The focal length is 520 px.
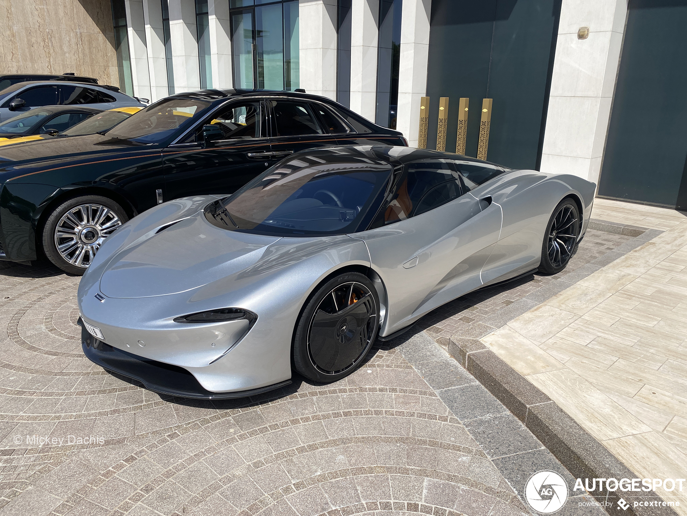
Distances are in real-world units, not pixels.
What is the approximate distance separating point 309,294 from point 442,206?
1.46 metres

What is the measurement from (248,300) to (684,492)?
2262 mm

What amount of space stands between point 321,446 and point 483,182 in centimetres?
270

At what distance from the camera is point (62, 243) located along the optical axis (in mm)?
5078

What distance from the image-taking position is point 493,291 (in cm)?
484

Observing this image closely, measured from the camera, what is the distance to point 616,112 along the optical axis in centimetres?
848

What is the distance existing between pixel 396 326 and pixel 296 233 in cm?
96

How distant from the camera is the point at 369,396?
3.26 meters

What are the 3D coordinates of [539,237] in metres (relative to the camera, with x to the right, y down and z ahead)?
(1.78, -0.18, 4.75)

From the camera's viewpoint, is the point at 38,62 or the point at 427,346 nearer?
the point at 427,346

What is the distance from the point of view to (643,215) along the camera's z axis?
7664 mm

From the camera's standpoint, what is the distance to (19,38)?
1972 cm

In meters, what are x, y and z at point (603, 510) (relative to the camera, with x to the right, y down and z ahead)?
(1.20, 1.16, 2.40)

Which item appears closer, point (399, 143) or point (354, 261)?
point (354, 261)

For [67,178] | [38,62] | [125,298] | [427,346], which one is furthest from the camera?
[38,62]

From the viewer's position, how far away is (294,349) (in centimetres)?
308

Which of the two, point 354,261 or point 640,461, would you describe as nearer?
point 640,461

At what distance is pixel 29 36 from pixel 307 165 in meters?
21.0

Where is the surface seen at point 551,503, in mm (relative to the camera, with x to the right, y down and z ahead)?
(973, 1143, 2439)

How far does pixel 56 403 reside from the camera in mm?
3143

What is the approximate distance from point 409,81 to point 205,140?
21.6 ft

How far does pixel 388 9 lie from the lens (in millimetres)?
12039

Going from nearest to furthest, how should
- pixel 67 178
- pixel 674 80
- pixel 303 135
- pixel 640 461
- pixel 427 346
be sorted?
pixel 640 461, pixel 427 346, pixel 67 178, pixel 303 135, pixel 674 80
